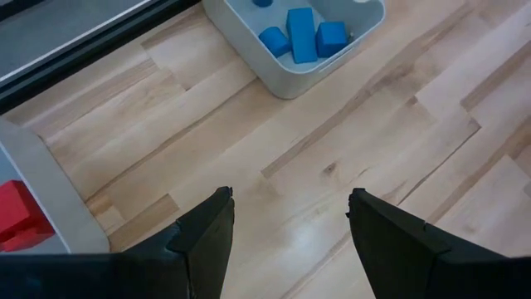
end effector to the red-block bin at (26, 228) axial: 0.11 m.
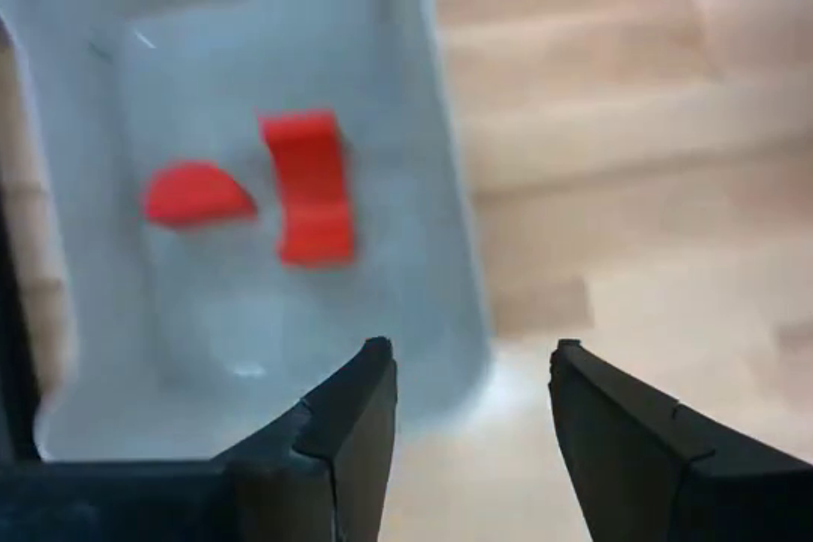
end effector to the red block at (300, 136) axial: 0.11 m.
